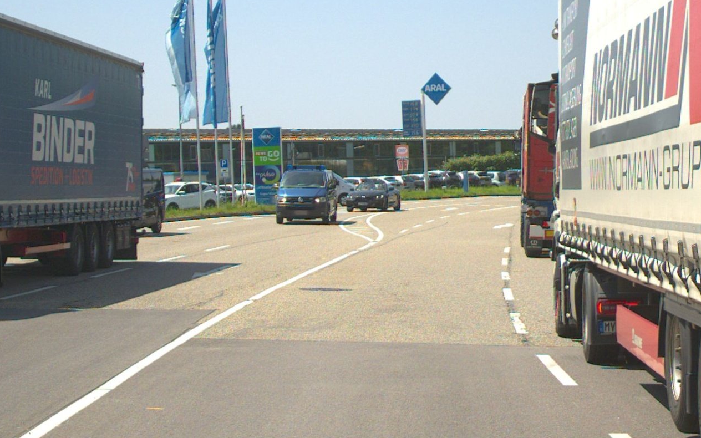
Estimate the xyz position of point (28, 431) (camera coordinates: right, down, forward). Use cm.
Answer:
(-205, 135, 1215)

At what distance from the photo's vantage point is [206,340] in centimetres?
1923

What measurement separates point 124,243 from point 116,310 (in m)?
11.9

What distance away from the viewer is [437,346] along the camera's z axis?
62.6ft

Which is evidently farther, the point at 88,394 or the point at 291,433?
the point at 88,394

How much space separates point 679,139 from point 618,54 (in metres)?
3.58

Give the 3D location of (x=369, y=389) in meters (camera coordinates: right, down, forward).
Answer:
(0.15, 1.33, 14.90)

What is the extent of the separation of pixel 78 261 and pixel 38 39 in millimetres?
5548

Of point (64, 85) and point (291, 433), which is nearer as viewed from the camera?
point (291, 433)

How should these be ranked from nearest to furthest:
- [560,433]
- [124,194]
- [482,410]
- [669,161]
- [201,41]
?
[669,161]
[560,433]
[482,410]
[124,194]
[201,41]

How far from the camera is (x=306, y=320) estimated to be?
72.3ft

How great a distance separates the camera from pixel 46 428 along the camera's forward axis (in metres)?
12.4

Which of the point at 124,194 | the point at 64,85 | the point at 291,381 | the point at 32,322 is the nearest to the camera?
the point at 291,381

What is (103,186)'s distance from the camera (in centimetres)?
3327

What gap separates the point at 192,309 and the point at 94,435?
1203cm

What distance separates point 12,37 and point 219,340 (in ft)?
31.0

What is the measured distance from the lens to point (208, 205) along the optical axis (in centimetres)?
7346

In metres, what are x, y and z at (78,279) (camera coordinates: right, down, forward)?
(-4.40, 0.98, 30.81)

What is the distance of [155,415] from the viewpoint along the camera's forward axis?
13021 millimetres

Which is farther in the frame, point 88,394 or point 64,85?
point 64,85

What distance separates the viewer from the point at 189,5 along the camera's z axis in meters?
77.8

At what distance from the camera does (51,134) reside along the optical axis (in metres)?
29.5

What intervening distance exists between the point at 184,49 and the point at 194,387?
64186 millimetres
